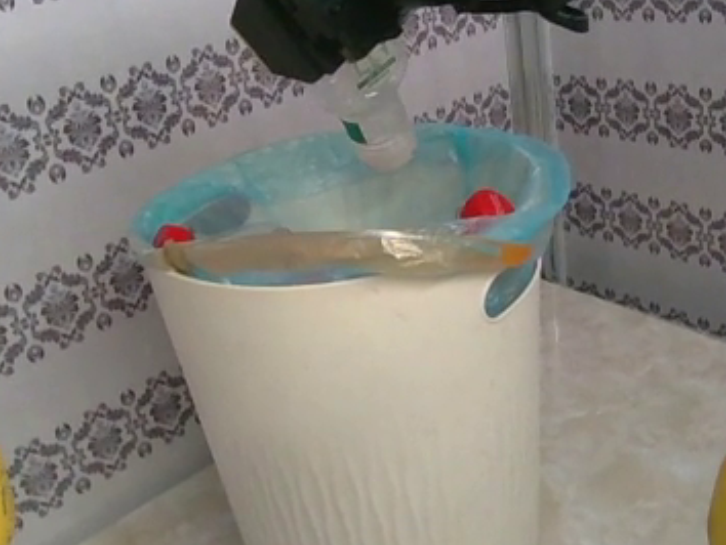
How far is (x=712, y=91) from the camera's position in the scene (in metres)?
0.786

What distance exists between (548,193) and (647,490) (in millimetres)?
318

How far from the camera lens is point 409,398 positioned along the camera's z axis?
0.450 metres

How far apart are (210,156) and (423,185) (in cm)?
20.1

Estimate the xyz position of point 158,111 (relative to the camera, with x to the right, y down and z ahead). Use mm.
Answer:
(-171, -135, 664)

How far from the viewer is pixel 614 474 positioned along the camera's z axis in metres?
0.684

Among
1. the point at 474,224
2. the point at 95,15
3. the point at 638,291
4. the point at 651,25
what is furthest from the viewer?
the point at 638,291

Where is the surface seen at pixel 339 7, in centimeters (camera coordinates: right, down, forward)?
(-1.1, -12.4, 36.8)

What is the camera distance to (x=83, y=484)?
709 mm

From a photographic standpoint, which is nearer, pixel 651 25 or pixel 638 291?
pixel 651 25

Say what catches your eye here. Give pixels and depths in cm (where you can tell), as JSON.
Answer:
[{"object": "bin", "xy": [368, 453], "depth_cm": 46.6}, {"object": "blue-green bag", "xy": [521, 173], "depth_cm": 52.4}, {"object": "clear bottle", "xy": [378, 117]}]

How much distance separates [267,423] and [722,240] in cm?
58.6

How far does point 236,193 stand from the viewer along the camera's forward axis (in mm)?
617

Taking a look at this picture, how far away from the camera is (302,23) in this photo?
0.377m

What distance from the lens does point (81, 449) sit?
0.698 metres

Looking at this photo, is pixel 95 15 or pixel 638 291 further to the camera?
pixel 638 291

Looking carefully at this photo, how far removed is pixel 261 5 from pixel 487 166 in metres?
0.242

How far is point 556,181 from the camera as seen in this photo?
479 mm
